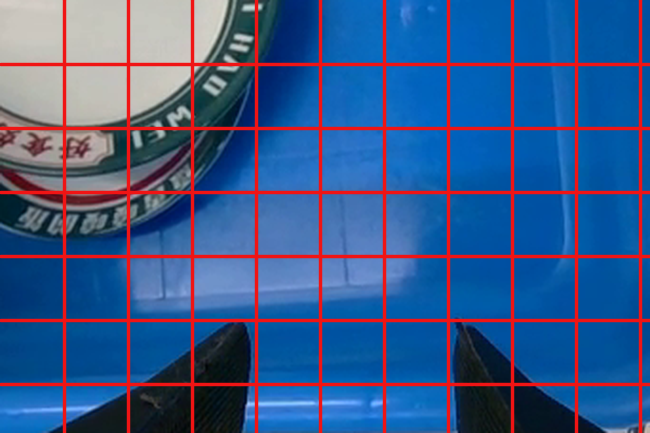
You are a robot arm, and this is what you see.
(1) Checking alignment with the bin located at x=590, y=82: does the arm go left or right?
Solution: Right.
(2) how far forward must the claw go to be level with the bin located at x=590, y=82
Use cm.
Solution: 20.3 cm.
